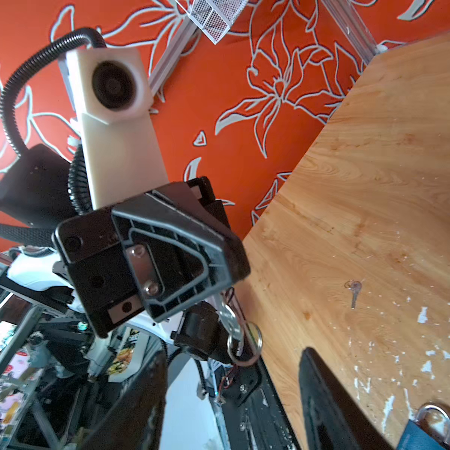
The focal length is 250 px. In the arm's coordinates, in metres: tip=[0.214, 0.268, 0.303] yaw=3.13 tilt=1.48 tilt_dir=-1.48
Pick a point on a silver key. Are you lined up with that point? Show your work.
Silver key: at (354, 285)
Going straight down, the gripper lands: right of the image
Offset right in the image ≈ -0.033 m
Offset up in the image ≈ 0.220 m
Image right, in the arm's axes = (cos(yaw), sin(yaw)) = (cos(3.13), sin(3.13)) = (-1.000, 0.012)
Image up, in the arm's axes = (-sin(yaw), cos(yaw)) = (-0.012, -1.000)
Move = offset right * image right + offset up * image up = -0.033 * (-1.000, 0.012) + 0.220 * (-0.012, -1.000) = (0.030, -0.220) m
New position = tip + move = (0.214, 0.268) + (0.030, -0.220) = (0.244, 0.048) m
Length of the move = sqrt(0.030^2 + (-0.220)^2) = 0.222 m
Lined up (within 0.02 m)? 0.222 >= 0.02, so no
